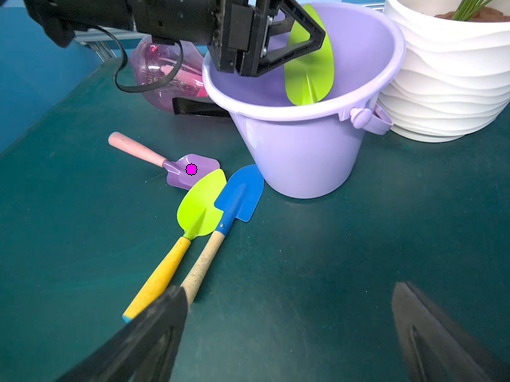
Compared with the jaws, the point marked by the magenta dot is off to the left.
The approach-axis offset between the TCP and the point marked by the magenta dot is thirty centimetres.
